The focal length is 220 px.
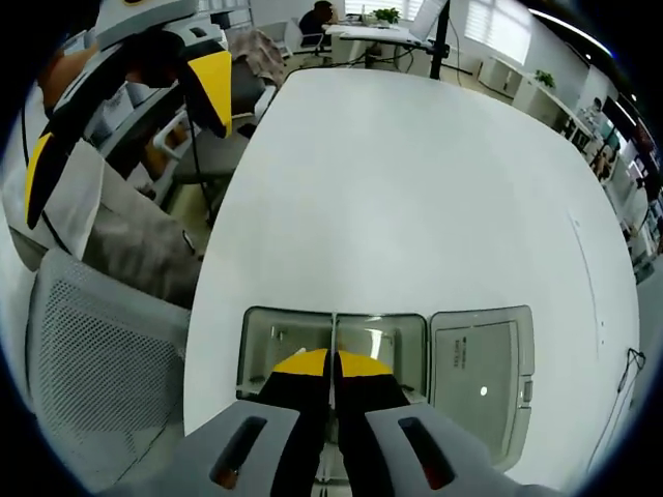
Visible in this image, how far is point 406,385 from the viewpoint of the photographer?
12.5 cm

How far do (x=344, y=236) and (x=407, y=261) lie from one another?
2.46 inches

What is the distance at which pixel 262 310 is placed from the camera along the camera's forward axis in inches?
5.08

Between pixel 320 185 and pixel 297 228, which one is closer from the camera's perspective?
pixel 297 228

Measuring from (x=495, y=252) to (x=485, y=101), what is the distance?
1.738ft

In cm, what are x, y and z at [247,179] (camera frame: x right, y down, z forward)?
(-10.4, -9.1, 24.4)

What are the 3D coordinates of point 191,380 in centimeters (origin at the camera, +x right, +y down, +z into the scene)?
(-12.8, 11.5, 14.4)

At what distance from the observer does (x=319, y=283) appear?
0.604 feet

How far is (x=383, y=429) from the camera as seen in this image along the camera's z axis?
4.7cm

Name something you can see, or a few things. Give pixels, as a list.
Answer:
- grey mesh chair (94, 352)

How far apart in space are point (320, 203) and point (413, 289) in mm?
124

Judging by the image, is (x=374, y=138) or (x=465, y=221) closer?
(x=465, y=221)

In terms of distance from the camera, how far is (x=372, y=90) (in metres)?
0.36

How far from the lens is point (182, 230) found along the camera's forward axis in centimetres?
32.3

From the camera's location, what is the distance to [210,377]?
14.7 cm

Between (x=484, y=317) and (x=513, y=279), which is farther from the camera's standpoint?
(x=513, y=279)

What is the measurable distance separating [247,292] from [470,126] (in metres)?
0.46

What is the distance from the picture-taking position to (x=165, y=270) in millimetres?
252
